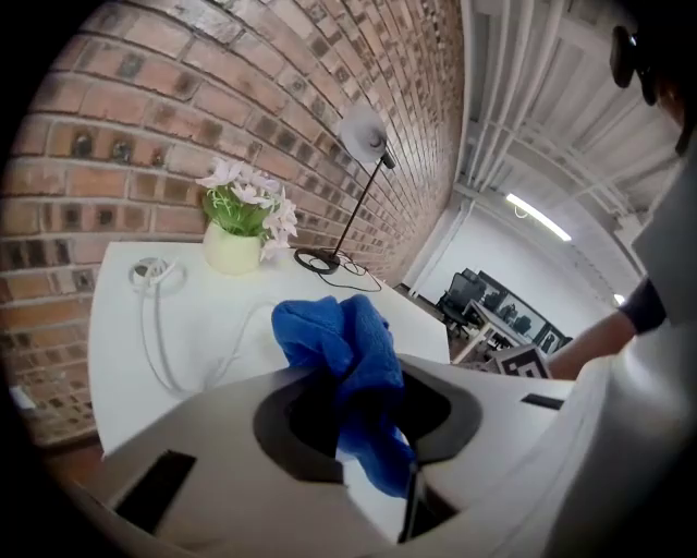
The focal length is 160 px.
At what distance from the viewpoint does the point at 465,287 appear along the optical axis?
100.09 inches

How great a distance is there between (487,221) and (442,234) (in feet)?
3.351

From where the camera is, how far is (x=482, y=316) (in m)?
1.834

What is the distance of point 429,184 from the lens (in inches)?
55.70

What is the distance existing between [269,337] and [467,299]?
121.72 inches

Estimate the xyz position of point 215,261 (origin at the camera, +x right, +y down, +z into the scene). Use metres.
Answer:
(-0.272, -0.020, 0.243)

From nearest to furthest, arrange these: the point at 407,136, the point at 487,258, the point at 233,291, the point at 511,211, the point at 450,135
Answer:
the point at 233,291 < the point at 407,136 < the point at 450,135 < the point at 511,211 < the point at 487,258

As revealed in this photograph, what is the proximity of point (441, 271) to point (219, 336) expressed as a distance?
3.753 m

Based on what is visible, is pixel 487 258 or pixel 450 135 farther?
pixel 487 258

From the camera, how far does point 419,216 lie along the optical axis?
5.775ft

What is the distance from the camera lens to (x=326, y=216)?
59.4cm

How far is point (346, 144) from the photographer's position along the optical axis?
394 mm

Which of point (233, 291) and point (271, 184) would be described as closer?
point (233, 291)

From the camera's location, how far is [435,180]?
1480 millimetres

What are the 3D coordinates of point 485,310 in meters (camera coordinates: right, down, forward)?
(1.940, 0.608, 2.213)

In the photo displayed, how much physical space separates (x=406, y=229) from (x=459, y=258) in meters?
2.274

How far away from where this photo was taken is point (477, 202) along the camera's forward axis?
8.462 feet

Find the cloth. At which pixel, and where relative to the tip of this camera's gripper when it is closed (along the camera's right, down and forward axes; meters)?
[349, 350], offset (-0.016, -0.008, -0.021)
